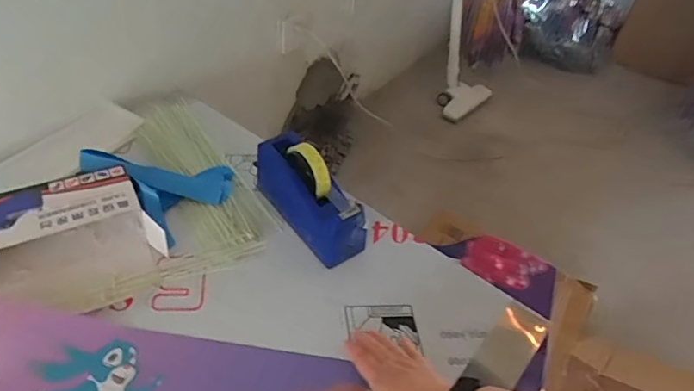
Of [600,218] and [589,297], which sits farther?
[600,218]

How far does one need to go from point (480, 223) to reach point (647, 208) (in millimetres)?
521

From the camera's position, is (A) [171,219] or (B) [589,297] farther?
(B) [589,297]

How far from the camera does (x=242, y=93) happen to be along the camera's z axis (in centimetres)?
125.9

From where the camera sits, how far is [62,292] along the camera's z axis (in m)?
0.669

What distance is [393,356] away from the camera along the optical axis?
1.952 feet

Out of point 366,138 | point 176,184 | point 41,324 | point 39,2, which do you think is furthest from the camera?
point 366,138

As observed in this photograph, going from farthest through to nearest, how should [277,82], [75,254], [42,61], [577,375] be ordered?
[277,82]
[577,375]
[42,61]
[75,254]

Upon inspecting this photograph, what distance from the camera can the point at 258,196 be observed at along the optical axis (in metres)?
0.812

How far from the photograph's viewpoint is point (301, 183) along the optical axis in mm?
714

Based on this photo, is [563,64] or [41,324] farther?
[563,64]

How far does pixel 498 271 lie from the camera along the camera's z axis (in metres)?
1.155

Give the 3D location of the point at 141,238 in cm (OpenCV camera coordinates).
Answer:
(-30.0, 6.2, 72.3)

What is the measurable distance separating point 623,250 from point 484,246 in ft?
2.104

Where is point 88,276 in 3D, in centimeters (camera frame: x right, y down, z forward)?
(-36.1, 11.2, 68.5)

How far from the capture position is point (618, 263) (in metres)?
1.569

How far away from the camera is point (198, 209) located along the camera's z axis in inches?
30.29

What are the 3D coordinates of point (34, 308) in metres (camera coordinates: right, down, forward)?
(-0.392, 0.142, 0.612)

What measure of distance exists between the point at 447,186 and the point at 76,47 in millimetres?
1084

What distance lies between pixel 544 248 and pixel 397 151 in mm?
520

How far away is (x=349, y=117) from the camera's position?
1659 mm

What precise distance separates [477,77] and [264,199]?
119.9cm

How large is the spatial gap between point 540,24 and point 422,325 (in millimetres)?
1516
